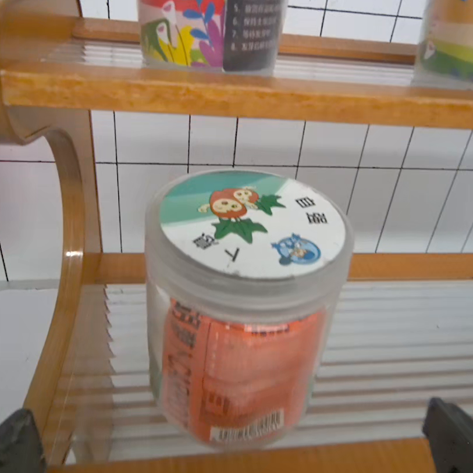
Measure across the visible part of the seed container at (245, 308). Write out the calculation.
True span ≈ 7.1 cm
Edge pixels: (147, 309), (334, 309)
Span in pixels = 334 − 147 = 187 px
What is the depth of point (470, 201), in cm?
51.5
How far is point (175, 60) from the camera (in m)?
0.137
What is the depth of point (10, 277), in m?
0.455
